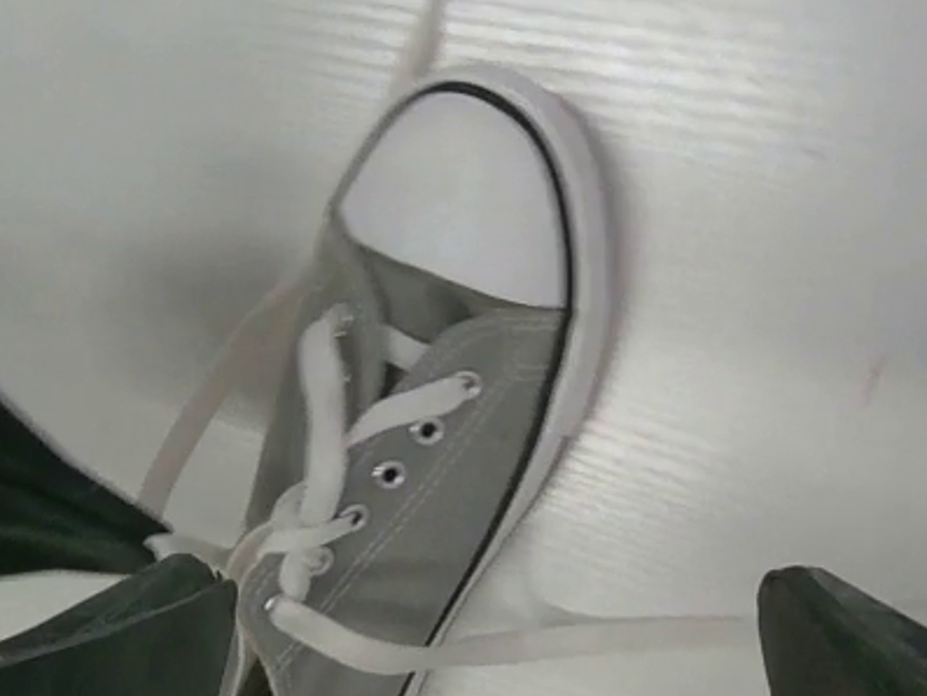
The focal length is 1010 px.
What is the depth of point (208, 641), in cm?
13.7
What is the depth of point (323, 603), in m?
0.288
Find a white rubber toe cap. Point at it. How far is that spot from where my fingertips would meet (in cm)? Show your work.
Where the fingertips would meet: pixel (493, 568), depth ≈ 14.9 cm
White rubber toe cap: pixel (454, 197), depth ≈ 27.0 cm
Ahead = object depth - fingertip depth = 27.0 - 14.9 = 12.1 cm
Right of the fingertips ≈ -1.3 cm
Down from the fingertips ≈ -8.4 cm
Straight-line distance = √(ahead² + right² + down²) = √(12.1² + (-1.3)² + (-8.4)²) = 14.8 cm
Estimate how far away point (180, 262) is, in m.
0.348
